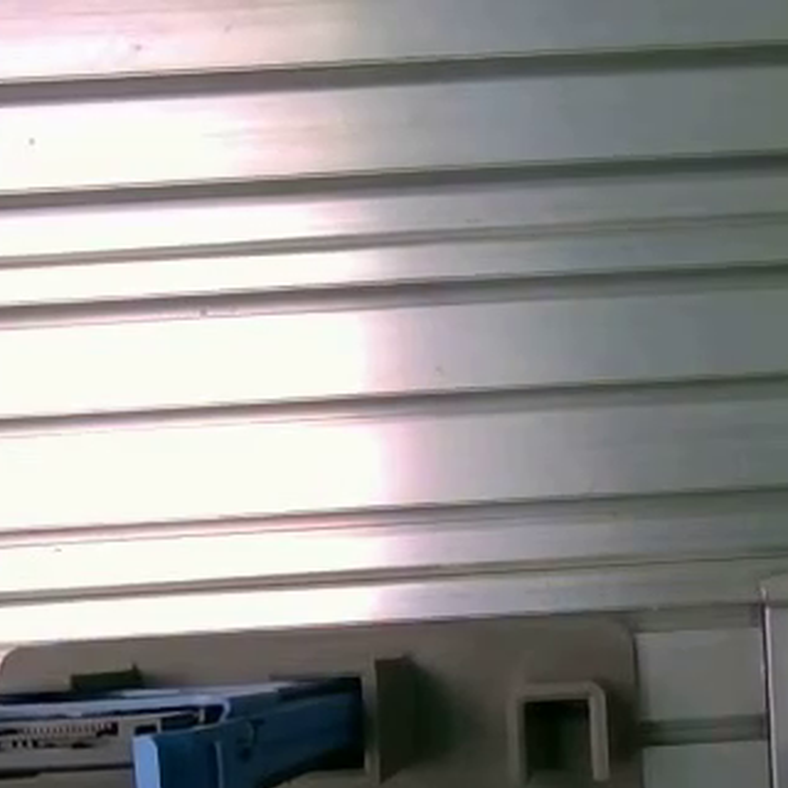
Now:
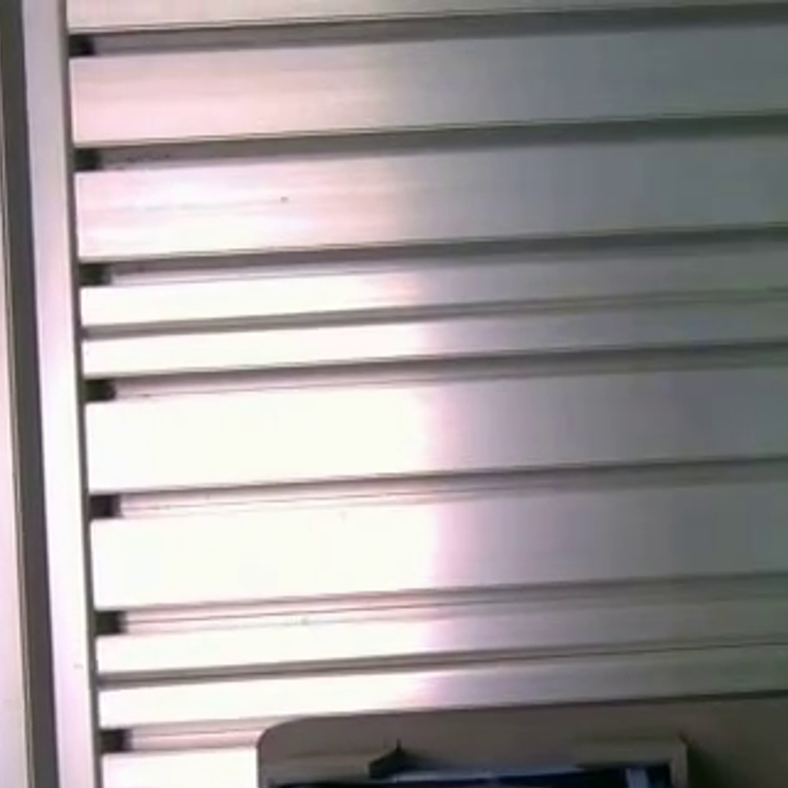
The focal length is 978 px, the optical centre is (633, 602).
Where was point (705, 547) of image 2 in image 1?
[440, 478]
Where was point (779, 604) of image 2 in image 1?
[512, 533]
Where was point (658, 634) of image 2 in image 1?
[394, 561]
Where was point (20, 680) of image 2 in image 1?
out of view
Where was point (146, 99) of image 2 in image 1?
out of view
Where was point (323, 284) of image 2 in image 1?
[75, 225]
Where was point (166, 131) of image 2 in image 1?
out of view
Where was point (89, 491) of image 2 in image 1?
out of view
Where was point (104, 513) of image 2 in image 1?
out of view
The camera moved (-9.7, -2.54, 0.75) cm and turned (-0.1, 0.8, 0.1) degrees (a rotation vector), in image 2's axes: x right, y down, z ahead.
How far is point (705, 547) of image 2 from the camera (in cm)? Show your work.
In image 1: (440, 478)
Lens distortion: small
Corrected for the turn = (440, 478) rotated by (0.1, -0.8, -0.1) degrees = (426, 476)
Parallax in x = 426 - 705 = -279 px
Pixels from centre = 426 - 633 = -207 px
Depth = (focal length × move right - pixels from centre × move ahead) / parallax = (978 × (-9.7) - (-207) × 0.75) / (-279) = (-9486.6 - (-155.25)) / (-279) = -9331.35 / (-279) = 33.4 cm
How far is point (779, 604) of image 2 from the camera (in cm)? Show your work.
In image 1: (512, 533)
Lens distortion: small
Corrected for the turn = (512, 533) rotated by (0.1, -0.8, -0.1) degrees = (498, 531)
Parallax in x = 498 - 779 = -281 px
Pixels from centre = 498 - 633 = -135 px
Depth = (focal length × move right - pixels from centre × move ahead) / parallax = (978 × (-9.7) - (-135) × 0.75) / (-281) = (-9486.6 - (-101.25)) / (-281) = -9385.35 / (-281) = 33.4 cm
